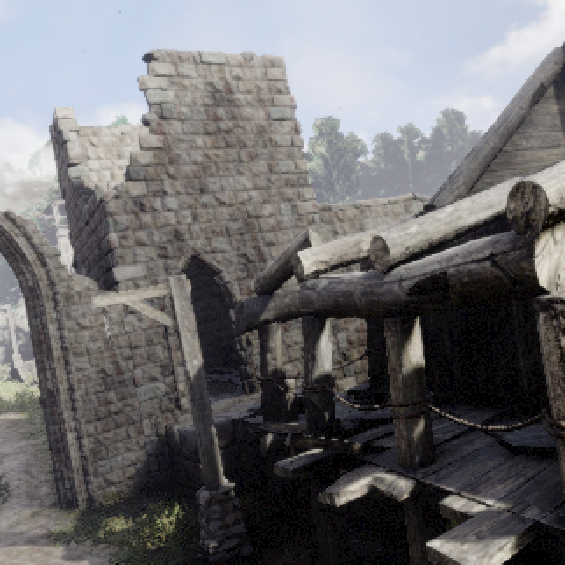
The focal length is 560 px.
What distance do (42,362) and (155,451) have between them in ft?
10.8

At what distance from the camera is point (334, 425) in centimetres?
835

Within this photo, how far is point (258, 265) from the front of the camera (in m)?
15.9

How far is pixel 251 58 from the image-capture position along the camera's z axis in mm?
16680

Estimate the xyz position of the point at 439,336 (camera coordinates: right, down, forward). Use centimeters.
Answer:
(256, 85, 891)

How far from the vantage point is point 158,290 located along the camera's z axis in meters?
9.72

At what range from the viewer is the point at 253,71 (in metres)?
16.7

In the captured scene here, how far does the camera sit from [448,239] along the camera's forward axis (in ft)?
21.4

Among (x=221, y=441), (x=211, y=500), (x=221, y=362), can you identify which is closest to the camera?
(x=211, y=500)

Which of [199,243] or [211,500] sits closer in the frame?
[211,500]

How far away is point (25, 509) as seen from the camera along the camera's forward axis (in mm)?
13701

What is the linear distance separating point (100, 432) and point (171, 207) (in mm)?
5703

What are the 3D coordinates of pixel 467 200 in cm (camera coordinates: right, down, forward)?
(230, -102, 670)

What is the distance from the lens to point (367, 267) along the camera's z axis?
11.2m

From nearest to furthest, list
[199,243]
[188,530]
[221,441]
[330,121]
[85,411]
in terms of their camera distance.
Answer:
[188,530] < [221,441] < [85,411] < [199,243] < [330,121]

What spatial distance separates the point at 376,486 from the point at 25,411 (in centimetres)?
2294

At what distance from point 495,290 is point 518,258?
0.39 meters

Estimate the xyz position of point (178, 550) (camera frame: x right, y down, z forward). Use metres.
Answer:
(-1.77, 4.66, 10.37)

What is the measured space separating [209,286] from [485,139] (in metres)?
13.1

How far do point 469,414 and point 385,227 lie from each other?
312 cm

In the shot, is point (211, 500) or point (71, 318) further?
point (71, 318)

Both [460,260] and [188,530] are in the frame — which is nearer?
[460,260]

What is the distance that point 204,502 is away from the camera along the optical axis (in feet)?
31.0
